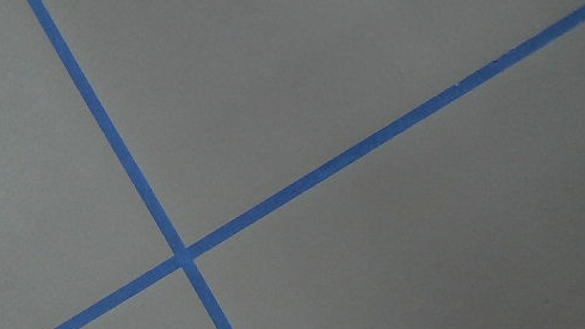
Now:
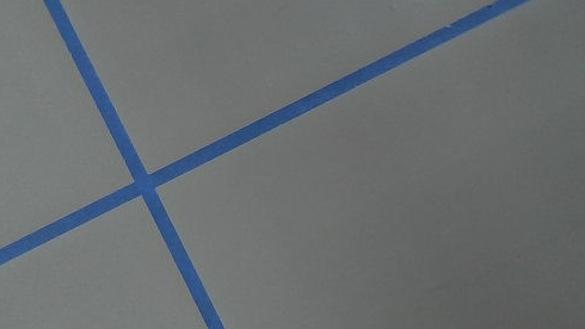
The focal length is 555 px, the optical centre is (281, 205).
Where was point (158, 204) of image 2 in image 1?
[197, 275]
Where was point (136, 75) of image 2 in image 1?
[169, 158]
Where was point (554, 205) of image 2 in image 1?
[579, 248]
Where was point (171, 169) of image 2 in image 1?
[207, 241]
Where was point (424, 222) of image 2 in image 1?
[449, 274]
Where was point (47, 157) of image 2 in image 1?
[96, 239]
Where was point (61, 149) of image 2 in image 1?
[108, 230]
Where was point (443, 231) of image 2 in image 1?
[469, 282]
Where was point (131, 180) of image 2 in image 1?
[171, 254]
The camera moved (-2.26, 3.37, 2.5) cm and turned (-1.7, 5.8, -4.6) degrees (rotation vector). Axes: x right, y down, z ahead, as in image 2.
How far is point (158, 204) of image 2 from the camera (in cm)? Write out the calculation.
Match in image 1: (197, 275)
Lens distortion: small
With the camera's turn undone = (197, 275) rotated by (1.7, -5.8, 4.6) degrees = (134, 250)
Disparity in y = 250 - 204 = 46 px
Pixels from centre = 250 - 205 = 45 px
Depth = (focal length * move down - pixels from centre * move ahead) / disparity = (555 * 3.37 - 45 * 2.5) / 46 = (1870.35 - 112.5) / 46 = 1757.85 / 46 = 38.2 cm
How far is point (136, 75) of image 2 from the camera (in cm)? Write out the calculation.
Match in image 1: (169, 158)
Lens distortion: small
With the camera's turn undone = (169, 158) rotated by (1.7, -5.8, 4.6) degrees = (114, 129)
Disparity in y = 129 - 75 = 54 px
Pixels from centre = 129 - 205 = -76 px
Depth = (focal length * move down - pixels from centre * move ahead) / disparity = (555 * 3.37 - (-76) * 2.5) / 54 = (1870.35 - (-190)) / 54 = 2060.35 / 54 = 38.2 cm
